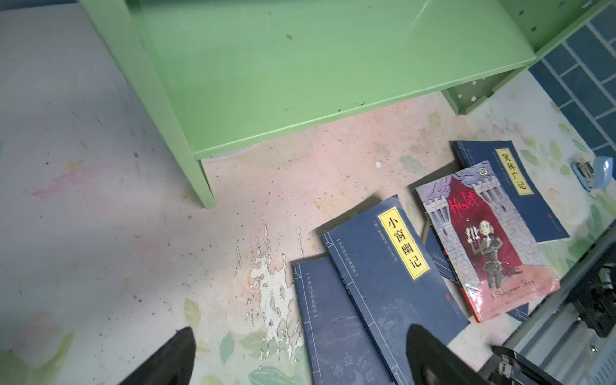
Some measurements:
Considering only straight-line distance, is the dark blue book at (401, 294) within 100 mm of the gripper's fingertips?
No.

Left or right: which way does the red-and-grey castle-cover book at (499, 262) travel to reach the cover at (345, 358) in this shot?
left

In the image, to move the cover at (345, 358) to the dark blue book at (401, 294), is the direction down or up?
up

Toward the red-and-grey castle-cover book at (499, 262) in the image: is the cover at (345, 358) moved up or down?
up

